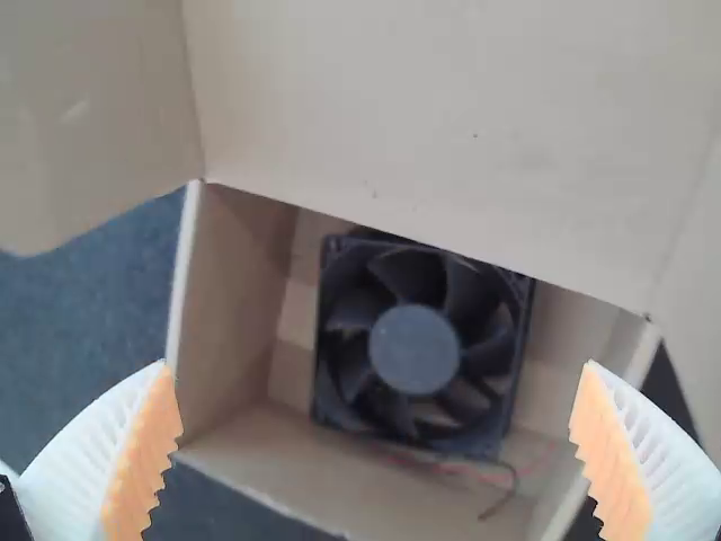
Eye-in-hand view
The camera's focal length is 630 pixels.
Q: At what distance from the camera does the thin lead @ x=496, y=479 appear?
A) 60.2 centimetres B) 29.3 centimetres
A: B)
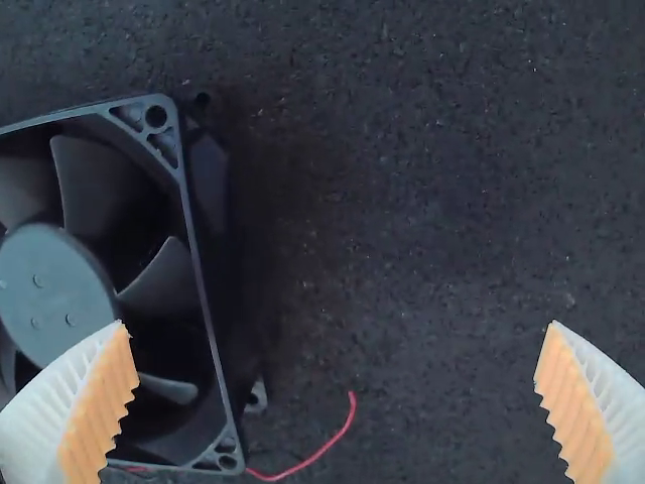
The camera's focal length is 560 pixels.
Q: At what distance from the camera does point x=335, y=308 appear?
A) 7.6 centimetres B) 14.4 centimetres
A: B)
